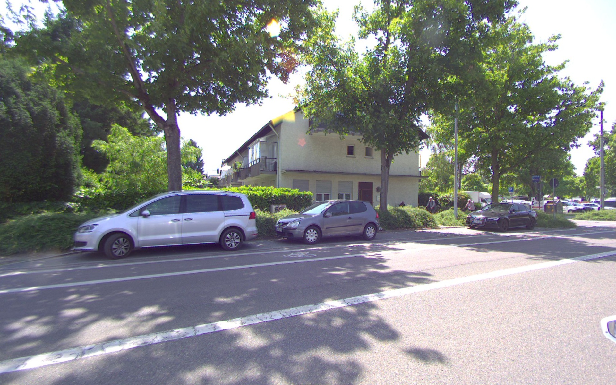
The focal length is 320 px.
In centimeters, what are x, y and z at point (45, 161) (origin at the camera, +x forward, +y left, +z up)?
(1213, 1017, 121)

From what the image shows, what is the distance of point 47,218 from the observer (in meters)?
9.35

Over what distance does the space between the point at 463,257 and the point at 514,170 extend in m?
33.8

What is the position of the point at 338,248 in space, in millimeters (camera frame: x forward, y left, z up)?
(9344, -840, -1514)

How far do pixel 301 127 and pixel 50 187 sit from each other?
14765 mm

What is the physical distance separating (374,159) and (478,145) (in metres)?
7.34

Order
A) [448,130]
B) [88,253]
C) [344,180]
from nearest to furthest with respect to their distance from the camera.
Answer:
[88,253], [448,130], [344,180]

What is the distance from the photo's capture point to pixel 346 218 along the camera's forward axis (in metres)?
11.5

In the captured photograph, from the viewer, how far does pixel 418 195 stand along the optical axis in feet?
88.6

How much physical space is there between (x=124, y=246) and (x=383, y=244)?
7.48 m

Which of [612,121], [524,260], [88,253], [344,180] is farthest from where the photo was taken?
[612,121]

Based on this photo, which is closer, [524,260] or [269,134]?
[524,260]

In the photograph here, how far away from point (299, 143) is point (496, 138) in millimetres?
12706

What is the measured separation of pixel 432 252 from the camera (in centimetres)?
848

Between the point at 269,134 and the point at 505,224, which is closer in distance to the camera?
the point at 505,224

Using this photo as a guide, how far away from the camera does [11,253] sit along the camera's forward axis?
806cm

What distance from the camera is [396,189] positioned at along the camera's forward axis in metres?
25.9

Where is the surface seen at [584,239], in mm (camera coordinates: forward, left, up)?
(11518, -9985, -1566)

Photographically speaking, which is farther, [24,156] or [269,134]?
[269,134]

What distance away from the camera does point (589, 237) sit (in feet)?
40.2

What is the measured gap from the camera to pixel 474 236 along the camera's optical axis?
1261cm

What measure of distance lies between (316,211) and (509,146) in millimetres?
15741

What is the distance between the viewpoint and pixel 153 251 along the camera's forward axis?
8.67 m
